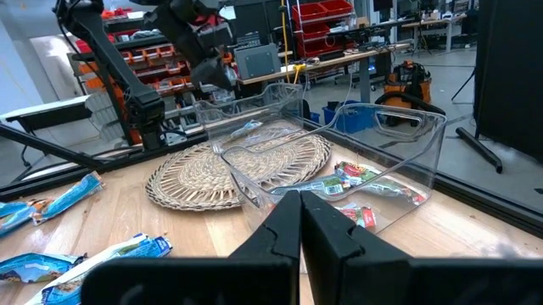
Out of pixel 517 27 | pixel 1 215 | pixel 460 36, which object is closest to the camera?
pixel 1 215

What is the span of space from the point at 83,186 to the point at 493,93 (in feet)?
8.62

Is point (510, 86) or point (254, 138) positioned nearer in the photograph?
point (254, 138)

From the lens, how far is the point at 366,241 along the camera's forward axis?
0.07 metres

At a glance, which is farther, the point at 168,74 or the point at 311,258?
the point at 168,74

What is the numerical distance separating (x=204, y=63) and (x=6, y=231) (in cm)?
45.9

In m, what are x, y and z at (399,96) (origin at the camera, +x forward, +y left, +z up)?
(2.712, -1.241, 0.583)

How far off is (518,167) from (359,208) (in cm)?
210.2

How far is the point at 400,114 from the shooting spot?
39.0 centimetres

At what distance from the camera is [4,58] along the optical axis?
427.1 cm

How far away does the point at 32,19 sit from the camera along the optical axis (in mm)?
4366

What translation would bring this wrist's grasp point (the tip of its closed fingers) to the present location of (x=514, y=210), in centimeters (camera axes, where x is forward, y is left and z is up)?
(18.4, -24.8, -4.1)

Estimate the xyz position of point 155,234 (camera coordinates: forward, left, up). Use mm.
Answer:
(402, 172, -116)

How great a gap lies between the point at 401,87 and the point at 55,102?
535.2cm

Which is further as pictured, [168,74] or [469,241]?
[168,74]

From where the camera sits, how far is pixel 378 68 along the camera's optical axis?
3.50 metres

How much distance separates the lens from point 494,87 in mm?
2071

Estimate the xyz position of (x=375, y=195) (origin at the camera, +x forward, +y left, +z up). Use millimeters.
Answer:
(371, -137, -54)

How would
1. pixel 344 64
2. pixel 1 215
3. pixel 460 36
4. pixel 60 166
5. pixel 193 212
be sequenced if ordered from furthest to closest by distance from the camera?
pixel 460 36, pixel 344 64, pixel 60 166, pixel 1 215, pixel 193 212

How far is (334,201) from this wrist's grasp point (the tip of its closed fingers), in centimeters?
25.7

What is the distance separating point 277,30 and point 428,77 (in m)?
2.79

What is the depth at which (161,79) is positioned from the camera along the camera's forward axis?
7.968 ft

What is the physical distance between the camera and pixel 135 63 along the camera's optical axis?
2.27 metres

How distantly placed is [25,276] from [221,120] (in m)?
0.46

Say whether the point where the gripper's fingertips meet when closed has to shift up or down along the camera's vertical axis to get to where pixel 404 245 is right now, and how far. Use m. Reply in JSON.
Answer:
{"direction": "down", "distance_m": 0.079}

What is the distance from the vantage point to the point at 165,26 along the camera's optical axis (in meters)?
0.53

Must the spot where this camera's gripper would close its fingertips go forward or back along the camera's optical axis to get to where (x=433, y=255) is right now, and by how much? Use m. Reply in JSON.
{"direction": "forward", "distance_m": 0.168}
